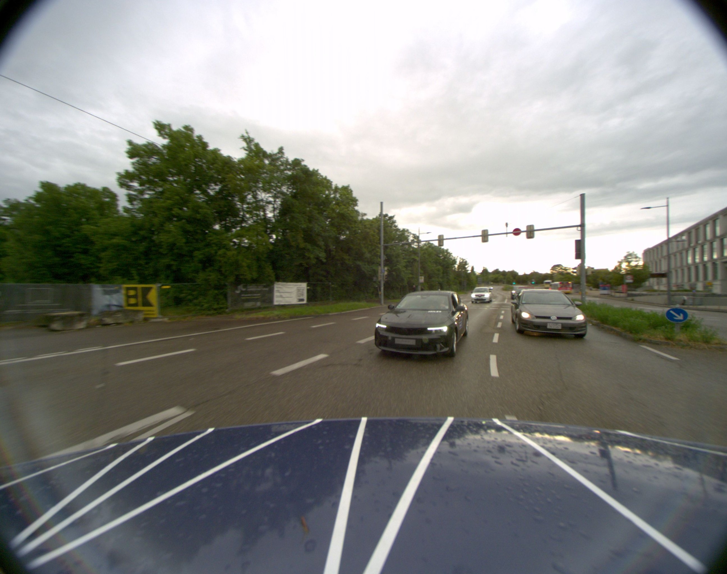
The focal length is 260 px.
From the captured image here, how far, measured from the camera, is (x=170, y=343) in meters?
8.50

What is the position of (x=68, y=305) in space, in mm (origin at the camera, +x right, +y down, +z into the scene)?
(-15002, 815, 12913)

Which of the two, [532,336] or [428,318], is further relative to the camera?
[532,336]

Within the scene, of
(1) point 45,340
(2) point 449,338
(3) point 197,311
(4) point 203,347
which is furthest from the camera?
(3) point 197,311

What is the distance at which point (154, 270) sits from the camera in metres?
15.8

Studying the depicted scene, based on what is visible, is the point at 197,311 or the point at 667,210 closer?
the point at 197,311

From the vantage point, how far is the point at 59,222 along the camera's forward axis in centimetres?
2387

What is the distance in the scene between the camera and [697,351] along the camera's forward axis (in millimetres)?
6324

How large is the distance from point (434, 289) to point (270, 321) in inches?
1875

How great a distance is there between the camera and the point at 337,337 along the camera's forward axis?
893 cm

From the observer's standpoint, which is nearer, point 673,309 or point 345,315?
point 345,315

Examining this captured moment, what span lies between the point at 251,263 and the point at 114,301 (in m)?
7.01

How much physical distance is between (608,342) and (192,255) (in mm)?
20384

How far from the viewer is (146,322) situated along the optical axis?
1390cm

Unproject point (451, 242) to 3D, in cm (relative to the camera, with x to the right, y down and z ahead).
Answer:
(729, -402, 2146)

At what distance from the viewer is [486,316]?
49.8 feet

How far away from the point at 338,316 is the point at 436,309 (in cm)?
840

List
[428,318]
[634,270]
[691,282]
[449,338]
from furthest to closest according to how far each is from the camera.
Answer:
[691,282] > [634,270] > [428,318] > [449,338]

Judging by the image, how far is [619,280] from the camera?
3643 cm

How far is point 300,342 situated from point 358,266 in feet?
67.4

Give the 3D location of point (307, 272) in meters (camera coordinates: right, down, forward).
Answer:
(-5.56, -1.70, 24.56)

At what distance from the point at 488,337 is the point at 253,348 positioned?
303 inches

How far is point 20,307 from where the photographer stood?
1194cm
